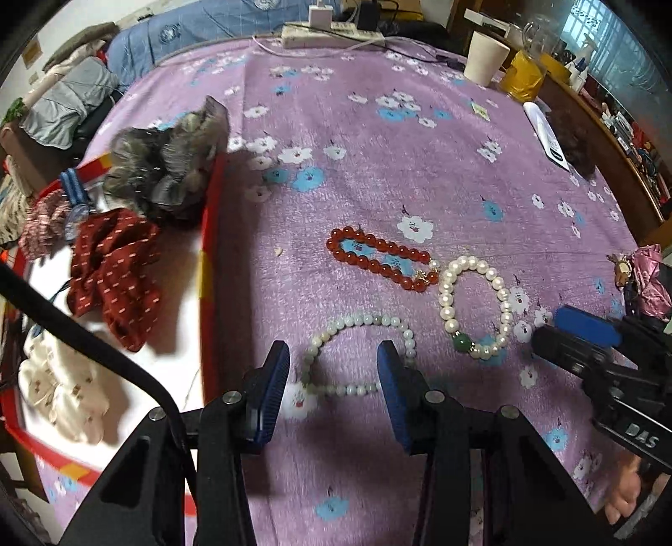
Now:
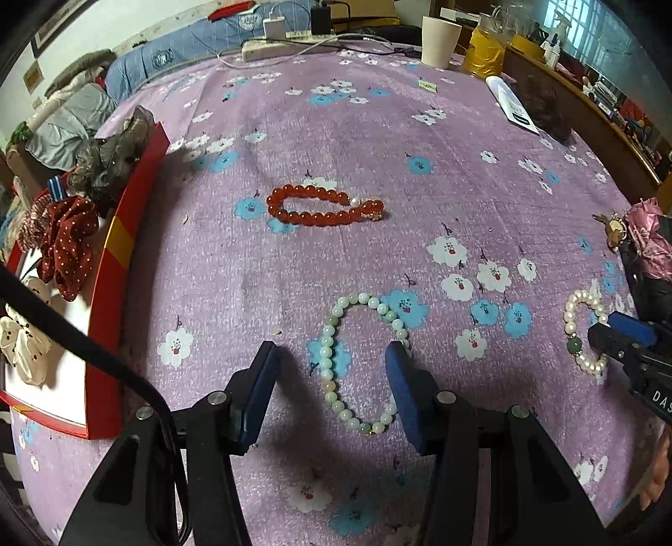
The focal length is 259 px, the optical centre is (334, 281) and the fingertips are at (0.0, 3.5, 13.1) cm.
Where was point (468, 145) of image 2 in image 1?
[522, 188]
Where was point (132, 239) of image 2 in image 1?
[213, 273]
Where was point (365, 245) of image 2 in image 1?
[464, 296]
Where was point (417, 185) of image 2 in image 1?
[493, 233]
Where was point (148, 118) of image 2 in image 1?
[221, 114]
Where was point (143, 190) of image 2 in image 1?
[216, 206]
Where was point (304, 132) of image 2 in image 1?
[387, 156]
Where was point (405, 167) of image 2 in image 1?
[483, 212]
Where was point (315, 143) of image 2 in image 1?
[402, 172]
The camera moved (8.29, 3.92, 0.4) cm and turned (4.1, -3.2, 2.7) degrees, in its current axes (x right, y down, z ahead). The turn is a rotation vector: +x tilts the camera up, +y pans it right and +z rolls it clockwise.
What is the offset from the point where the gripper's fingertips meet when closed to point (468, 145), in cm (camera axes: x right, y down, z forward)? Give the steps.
In image 1: (522, 188)
Lens distortion: too large to triangulate
Estimated depth ≈ 21.1 cm
Right of the camera ≈ 13.6 cm
Down from the camera ≈ -13.8 cm
Offset = (right, down, depth) - fingertips = (13.6, -13.8, 21.1) - (0.0, 3.5, 13.1) = (13.6, -17.3, 8.0) cm
Would the fingertips close on that exact spot? no
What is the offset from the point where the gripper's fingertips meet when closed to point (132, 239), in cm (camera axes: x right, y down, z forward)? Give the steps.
In image 1: (213, 273)
Lens distortion: too large to triangulate
Estimated depth ≈ 14.5 cm
Right of the camera ≈ -14.8 cm
Down from the camera ≈ -3.1 cm
Offset = (right, down, depth) - fingertips = (-14.8, -3.1, 14.5) - (0.0, 3.5, 13.1) = (-14.8, -6.6, 1.4) cm
Would the fingertips close on that exact spot? no
